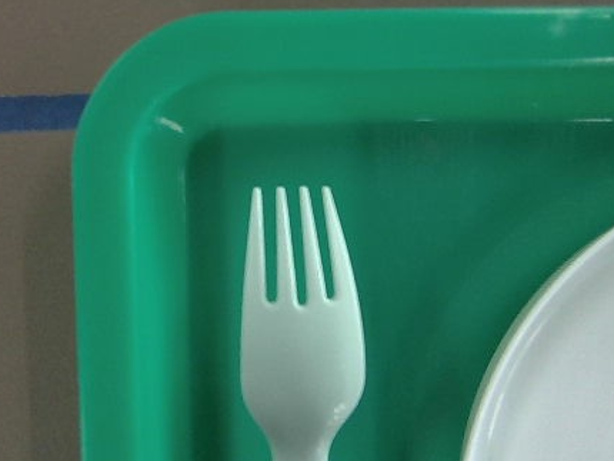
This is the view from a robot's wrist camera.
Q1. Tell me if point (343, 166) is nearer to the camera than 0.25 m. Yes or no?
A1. yes

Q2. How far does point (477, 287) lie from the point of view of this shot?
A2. 0.193 m

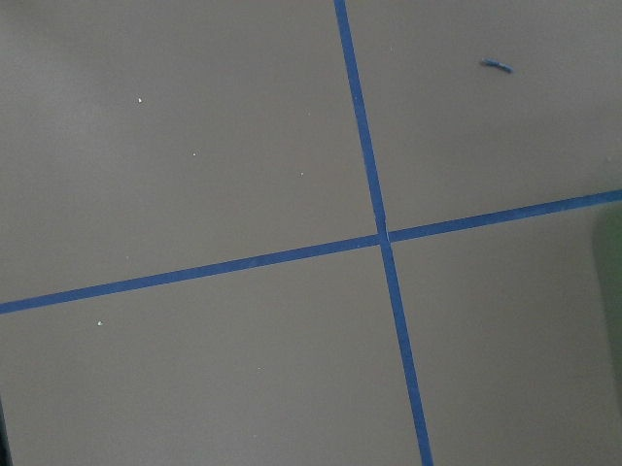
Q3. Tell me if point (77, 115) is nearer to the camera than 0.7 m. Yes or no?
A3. yes

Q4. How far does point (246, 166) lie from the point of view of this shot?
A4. 0.432 m

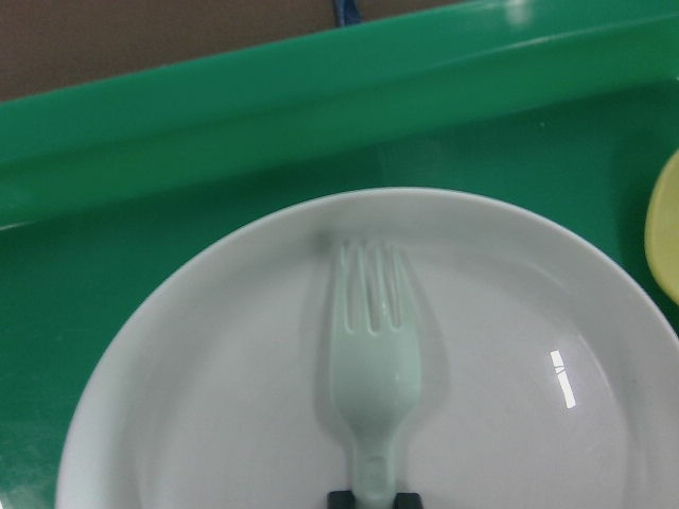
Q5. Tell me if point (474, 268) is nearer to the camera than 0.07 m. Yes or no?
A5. no

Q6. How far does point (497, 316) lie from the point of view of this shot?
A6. 0.148 m

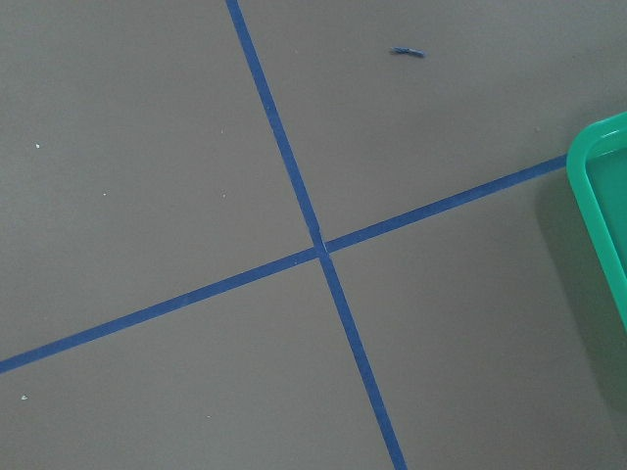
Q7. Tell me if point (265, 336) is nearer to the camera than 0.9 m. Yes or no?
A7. yes

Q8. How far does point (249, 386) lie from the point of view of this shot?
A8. 0.390 m

